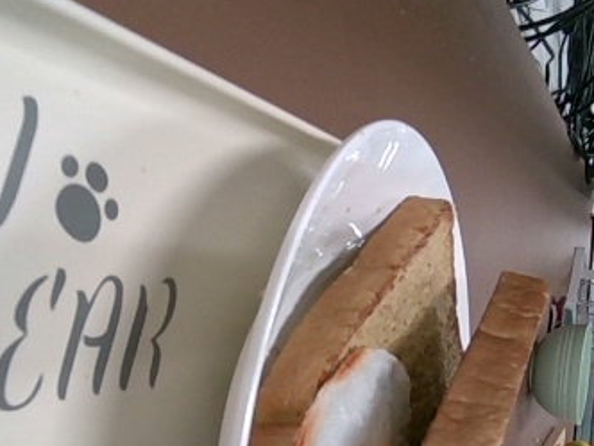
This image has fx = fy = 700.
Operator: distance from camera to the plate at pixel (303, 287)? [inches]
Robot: 8.7 inches
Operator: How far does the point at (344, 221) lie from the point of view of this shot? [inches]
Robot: 9.0 inches
